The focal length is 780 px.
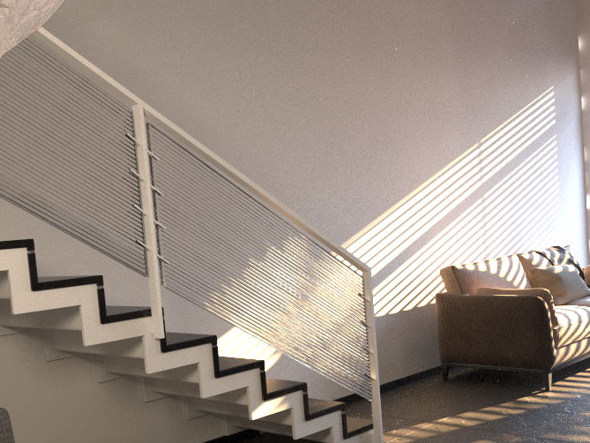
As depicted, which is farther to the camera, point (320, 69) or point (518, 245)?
point (518, 245)

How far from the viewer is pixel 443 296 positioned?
6.15 metres

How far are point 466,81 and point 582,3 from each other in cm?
253

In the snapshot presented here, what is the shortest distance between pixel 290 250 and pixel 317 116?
1896mm

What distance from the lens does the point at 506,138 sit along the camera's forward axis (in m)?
7.56

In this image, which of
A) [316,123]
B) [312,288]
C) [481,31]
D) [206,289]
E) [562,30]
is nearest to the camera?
[206,289]

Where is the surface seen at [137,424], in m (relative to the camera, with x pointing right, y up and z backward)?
(-0.89, -1.15, -4.29)

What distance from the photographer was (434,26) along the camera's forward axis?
22.1 ft

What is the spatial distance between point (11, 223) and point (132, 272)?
0.77 m

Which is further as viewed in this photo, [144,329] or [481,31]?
[481,31]

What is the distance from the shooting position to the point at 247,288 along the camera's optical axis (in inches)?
145

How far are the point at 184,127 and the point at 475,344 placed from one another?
2.80 metres

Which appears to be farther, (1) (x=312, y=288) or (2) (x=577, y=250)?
(2) (x=577, y=250)

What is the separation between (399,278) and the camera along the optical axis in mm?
6206

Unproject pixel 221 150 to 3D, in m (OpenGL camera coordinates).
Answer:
(-0.46, 0.44, -4.91)

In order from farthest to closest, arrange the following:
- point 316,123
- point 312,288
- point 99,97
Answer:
point 316,123
point 312,288
point 99,97

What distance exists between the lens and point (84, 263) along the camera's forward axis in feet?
13.5

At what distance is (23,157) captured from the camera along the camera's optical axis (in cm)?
289

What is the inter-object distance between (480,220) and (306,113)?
2.38 meters

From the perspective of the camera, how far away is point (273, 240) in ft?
12.6

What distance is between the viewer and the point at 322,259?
13.4ft

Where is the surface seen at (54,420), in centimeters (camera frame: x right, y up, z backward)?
(-125, -103, -392)

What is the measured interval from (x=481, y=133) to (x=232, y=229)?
4.15m
